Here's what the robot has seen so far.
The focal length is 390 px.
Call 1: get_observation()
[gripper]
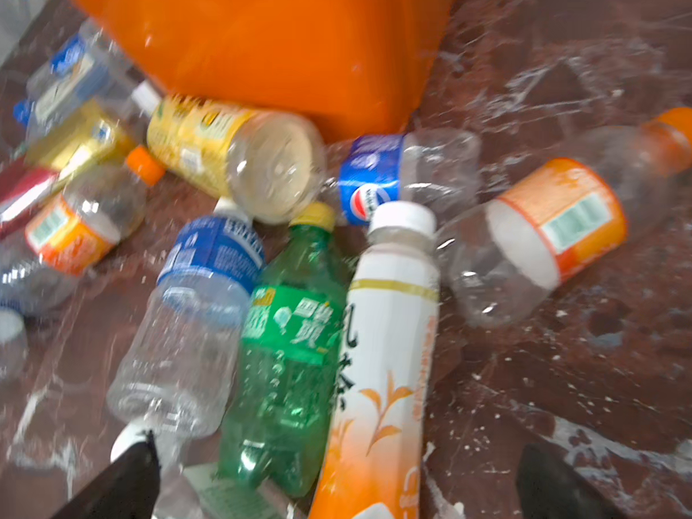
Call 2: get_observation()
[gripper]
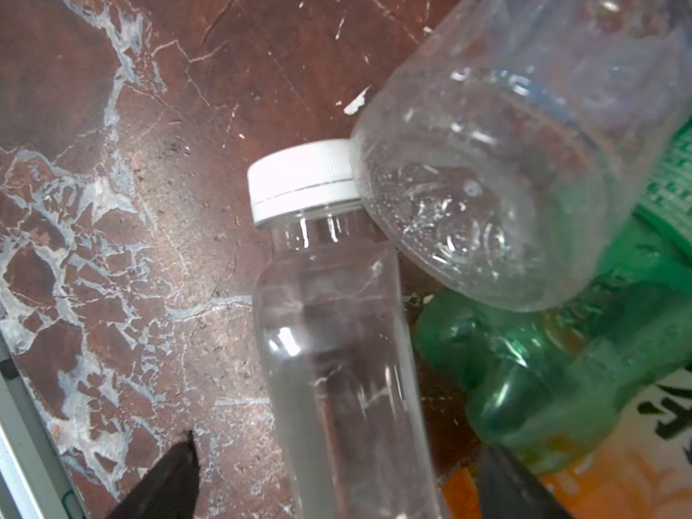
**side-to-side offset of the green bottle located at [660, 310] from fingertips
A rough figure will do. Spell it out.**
Right eight centimetres

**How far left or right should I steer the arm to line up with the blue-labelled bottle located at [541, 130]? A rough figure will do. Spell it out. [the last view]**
Right four centimetres

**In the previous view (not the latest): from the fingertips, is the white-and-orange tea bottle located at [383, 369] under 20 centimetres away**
Yep

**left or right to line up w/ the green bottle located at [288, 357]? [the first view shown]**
Left

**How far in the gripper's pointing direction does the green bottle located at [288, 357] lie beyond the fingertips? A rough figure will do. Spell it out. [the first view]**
Ten centimetres

